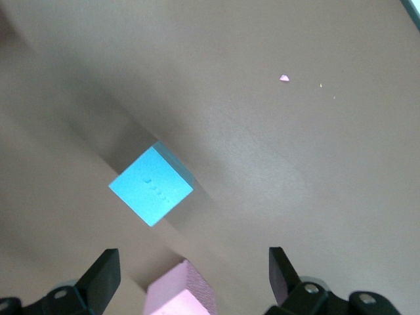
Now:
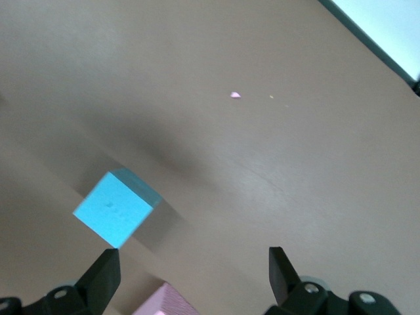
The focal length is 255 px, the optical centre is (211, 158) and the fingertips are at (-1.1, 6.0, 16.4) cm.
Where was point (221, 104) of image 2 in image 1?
[268, 85]
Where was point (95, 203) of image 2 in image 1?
[133, 178]
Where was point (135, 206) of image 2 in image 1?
[174, 184]
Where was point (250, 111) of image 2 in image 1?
[296, 97]
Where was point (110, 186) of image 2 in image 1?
[150, 161]
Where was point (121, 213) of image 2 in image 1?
[159, 191]
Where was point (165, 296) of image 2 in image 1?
[188, 274]
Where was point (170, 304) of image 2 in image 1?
[193, 282]
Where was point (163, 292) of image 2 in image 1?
[185, 269]
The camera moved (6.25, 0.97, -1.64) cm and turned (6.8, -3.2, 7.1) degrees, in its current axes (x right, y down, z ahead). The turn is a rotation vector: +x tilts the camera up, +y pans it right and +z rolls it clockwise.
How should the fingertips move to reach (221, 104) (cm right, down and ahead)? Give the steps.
In image 1: (268, 85)
Lens distortion: small
Corrected for the turn = (268, 85) rotated by (-6.8, 3.2, -7.1) degrees = (274, 109)
Shift in x = 274 - 221 = 53 px
Pixels from centre = 274 - 211 = 63 px
Depth = (focal length * move right - pixels from centre * move ahead) / shift = (255 * 6.25 - 63 * (-1.64)) / 53 = (1593.75 - (-103.32)) / 53 = 1697.07 / 53 = 32.0 cm
Right of the camera = (x - centre x) * depth / focal length = (221 - 211) * 32.0 / 255 = 1.3 cm
Down from the camera = (y - centre y) * depth / focal length = (104 - 158) * 32.0 / 255 = -6.8 cm
Offset = (right, down, depth) - fingertips = (1.3, -6.8, 32.0) - (-1.1, 6.0, 16.4) = (2.4, -12.8, 15.6) cm
Between the fingers? no
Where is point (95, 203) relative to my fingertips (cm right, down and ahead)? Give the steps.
In image 1: (133, 178)
Lens distortion: small
Corrected for the turn = (133, 178) rotated by (-6.8, 3.2, -7.1) degrees = (152, 217)
Shift in x = 152 - 95 = 57 px
Pixels from centre = 152 - 211 = -59 px
Depth = (focal length * move right - pixels from centre * move ahead) / shift = (255 * 6.25 - (-59) * (-1.64)) / 57 = (1593.75 - 96.76) / 57 = 1496.99 / 57 = 26.3 cm
Right of the camera ≈ -12.1 cm
Down from the camera ≈ 4.7 cm
Offset = (right, down, depth) - fingertips = (-12.1, 4.7, 26.3) - (-1.1, 6.0, 16.4) = (-11.0, -1.3, 9.9) cm
Between the fingers? no
